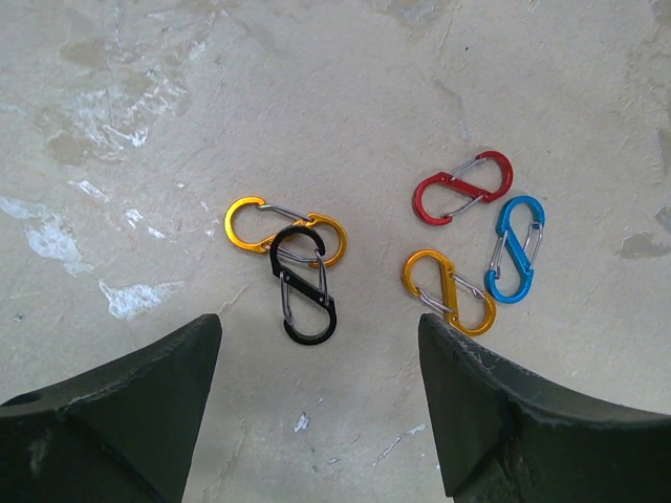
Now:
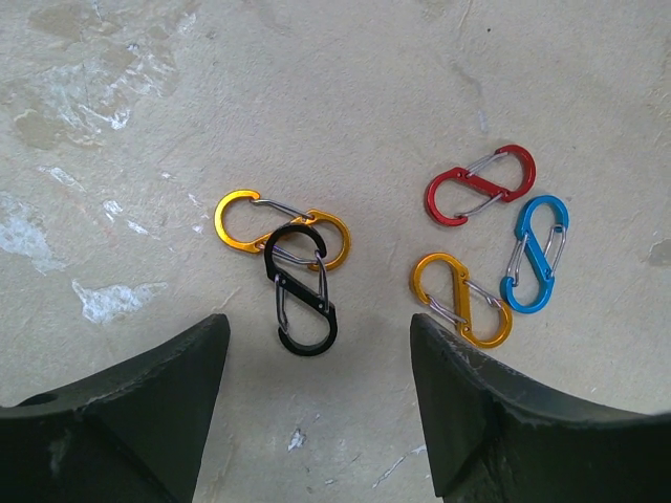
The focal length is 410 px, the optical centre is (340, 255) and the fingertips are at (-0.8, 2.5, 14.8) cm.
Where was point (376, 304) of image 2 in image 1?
[372, 297]
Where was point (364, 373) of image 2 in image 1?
[362, 360]
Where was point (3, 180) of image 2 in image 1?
[38, 193]
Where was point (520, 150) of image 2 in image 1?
[498, 155]
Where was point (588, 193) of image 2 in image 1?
[562, 193]
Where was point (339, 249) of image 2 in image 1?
[336, 248]
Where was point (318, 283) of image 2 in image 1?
[319, 279]
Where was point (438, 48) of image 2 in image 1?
[422, 66]
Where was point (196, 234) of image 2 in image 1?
[208, 237]
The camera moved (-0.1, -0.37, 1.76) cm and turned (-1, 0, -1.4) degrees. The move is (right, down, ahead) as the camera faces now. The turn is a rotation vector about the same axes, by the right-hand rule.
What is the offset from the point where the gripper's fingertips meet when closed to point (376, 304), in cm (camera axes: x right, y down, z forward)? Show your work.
Same point in image 1: (372, 297)
Lens distortion: small
With the camera's turn undone = (372, 297) rotated by (1, 0, 1.4) degrees = (371, 291)
Disparity in y = 291 - 304 = -13 px
Pixels from centre = 291 - 255 = 36 px
Depth = (focal length * move down - pixels from centre * move ahead) / disparity = (410 * (-0.37) - 36 * 1.76) / (-13) = (-151.7 - 63.36) / (-13) = -215.06 / (-13) = 16.5 cm
Right of the camera = (x - centre x) * depth / focal length = (376 - 340) * 16.5 / 410 = 1.4 cm
Down from the camera = (y - centre y) * depth / focal length = (304 - 255) * 16.5 / 410 = 2.0 cm
From the fingertips = (right, down, depth) - fingertips = (1.4, 2.0, 16.5) - (-0.8, 2.5, 14.8) = (2.2, -0.5, 1.7) cm
Would closing now pinch that exact spot? maybe
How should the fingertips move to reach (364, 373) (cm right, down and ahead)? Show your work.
Same point in image 1: (362, 360)
Lens distortion: small
With the camera's turn undone = (362, 360) rotated by (1, 0, 1.4) degrees = (359, 353)
Disparity in y = 353 - 373 = -20 px
Pixels from centre = 353 - 255 = 98 px
Depth = (focal length * move down - pixels from centre * move ahead) / disparity = (410 * (-0.37) - 98 * 1.76) / (-20) = (-151.7 - 172.48) / (-20) = -324.18 / (-20) = 16.2 cm
Right of the camera = (x - centre x) * depth / focal length = (364 - 340) * 16.2 / 410 = 0.9 cm
Down from the camera = (y - centre y) * depth / focal length = (373 - 255) * 16.2 / 410 = 4.7 cm
From the fingertips = (right, down, depth) - fingertips = (0.9, 4.7, 16.2) - (-0.8, 2.5, 14.8) = (1.7, 2.2, 1.4) cm
Would closing now pinch that exact spot? no
